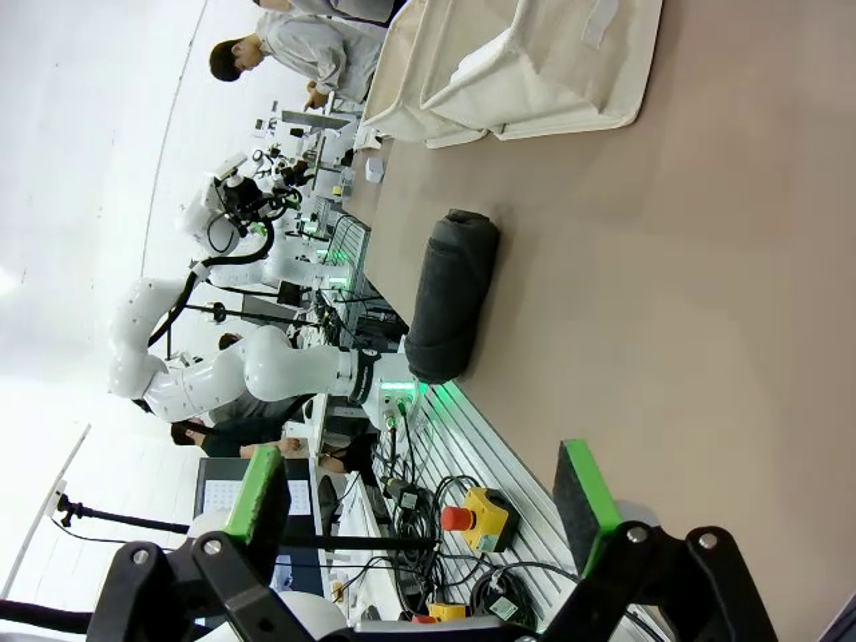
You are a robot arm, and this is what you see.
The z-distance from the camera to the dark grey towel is 20.9 in.
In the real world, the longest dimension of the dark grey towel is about 8.2 in.
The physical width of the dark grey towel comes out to 2.9 in.
